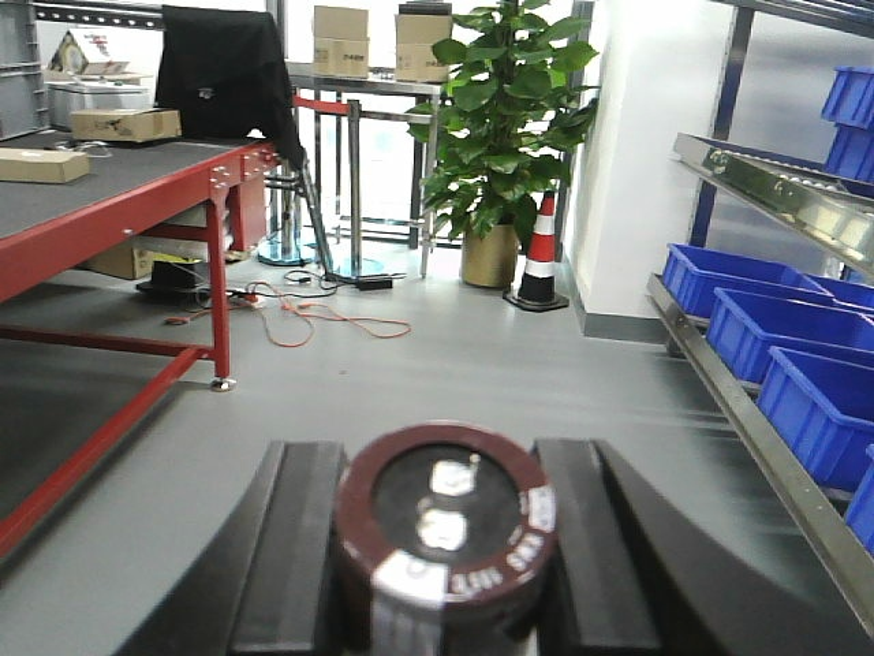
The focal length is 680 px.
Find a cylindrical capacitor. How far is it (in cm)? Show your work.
Pixel: (444, 518)
Endpoints: (337, 539), (553, 539)
Size in the image = 553 - 337 = 216 px
Real size ~ 2.7 cm
Depth = focal length * real size / size in the image = 680 * 2.7 / 216 = 8.5 cm
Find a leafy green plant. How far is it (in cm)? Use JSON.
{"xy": [511, 115], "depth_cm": 293.2}
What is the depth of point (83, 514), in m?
1.672
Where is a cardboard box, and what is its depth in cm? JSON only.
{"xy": [138, 126], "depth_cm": 211.4}
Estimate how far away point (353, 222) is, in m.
3.213
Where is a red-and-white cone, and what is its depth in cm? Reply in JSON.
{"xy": [536, 297], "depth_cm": 304.5}
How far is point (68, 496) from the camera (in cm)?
173.1
